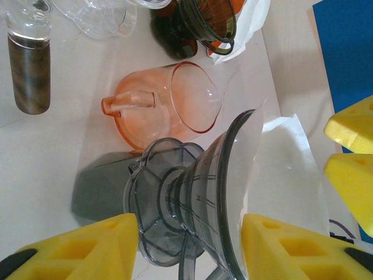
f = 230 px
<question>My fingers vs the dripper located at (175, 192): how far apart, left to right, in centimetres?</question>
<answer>1.0 centimeters to the left</answer>
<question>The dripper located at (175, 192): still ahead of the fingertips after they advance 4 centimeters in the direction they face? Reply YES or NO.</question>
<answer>YES</answer>
